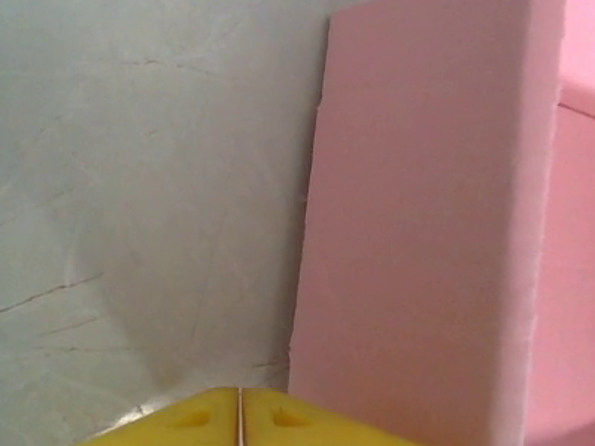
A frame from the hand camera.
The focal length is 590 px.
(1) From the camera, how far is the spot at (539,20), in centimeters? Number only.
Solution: 7.5
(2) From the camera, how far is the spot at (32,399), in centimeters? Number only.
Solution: 8.5
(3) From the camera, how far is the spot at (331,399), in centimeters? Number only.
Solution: 9.8
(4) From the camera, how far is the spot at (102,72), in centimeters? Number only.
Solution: 8.3
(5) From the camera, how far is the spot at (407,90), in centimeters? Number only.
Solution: 8.9
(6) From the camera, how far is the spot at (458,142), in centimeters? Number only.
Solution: 8.1
